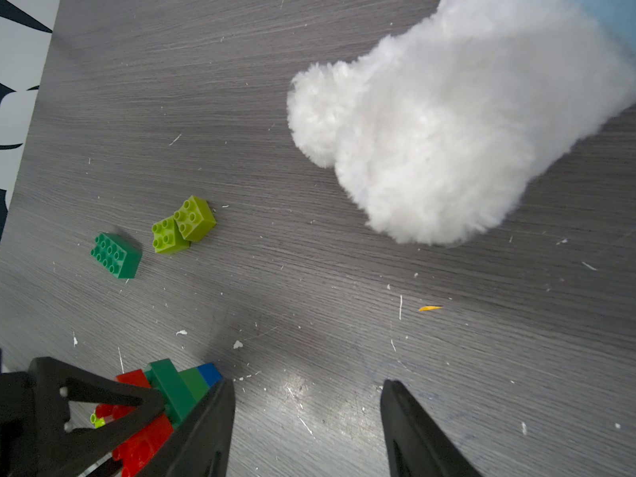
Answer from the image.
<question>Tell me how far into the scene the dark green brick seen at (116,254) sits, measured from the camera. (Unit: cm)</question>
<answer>Depth: 31.6 centimeters.</answer>
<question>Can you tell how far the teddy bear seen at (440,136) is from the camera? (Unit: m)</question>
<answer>0.071 meters from the camera.</answer>
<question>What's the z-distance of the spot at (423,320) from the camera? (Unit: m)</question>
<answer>0.192 meters, roughly.</answer>
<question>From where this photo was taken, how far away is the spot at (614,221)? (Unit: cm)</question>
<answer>The spot at (614,221) sits about 15.9 centimeters away.</answer>
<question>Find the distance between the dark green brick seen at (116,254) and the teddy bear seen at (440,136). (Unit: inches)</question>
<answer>14.6 inches</answer>
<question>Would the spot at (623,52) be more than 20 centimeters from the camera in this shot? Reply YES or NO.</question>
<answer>NO</answer>
